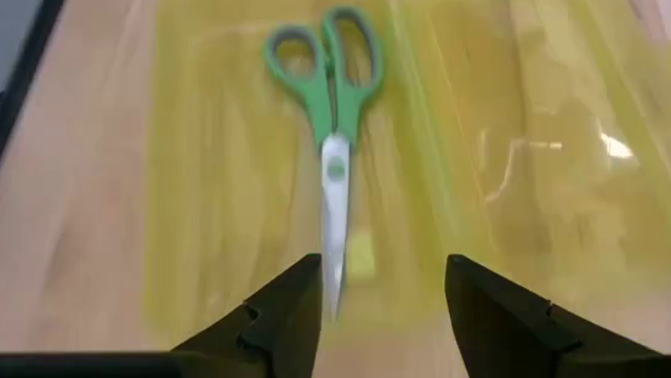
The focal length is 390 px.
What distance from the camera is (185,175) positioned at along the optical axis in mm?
239

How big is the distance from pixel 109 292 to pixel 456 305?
20.0cm

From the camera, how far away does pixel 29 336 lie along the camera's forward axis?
21.4 centimetres

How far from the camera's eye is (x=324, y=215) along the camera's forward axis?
0.701 ft

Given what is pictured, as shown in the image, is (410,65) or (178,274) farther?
(410,65)

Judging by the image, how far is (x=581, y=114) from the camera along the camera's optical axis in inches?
8.86

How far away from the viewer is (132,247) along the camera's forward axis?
0.745 feet

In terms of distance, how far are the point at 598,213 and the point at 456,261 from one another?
151 millimetres

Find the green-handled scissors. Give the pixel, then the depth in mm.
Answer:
(328, 114), 227 mm

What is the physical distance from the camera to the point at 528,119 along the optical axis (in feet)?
0.748

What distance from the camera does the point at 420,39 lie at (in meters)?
0.258

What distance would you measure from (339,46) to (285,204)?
0.102 metres

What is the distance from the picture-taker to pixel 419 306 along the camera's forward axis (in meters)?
0.196

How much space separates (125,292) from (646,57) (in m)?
0.336

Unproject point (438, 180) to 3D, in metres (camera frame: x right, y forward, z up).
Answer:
(0.058, 0.220, 0.005)

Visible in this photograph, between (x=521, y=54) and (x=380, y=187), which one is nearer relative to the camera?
(x=380, y=187)

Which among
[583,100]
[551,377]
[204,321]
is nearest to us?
[551,377]

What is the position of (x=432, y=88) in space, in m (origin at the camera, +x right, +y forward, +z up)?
(0.060, 0.243, 0.062)
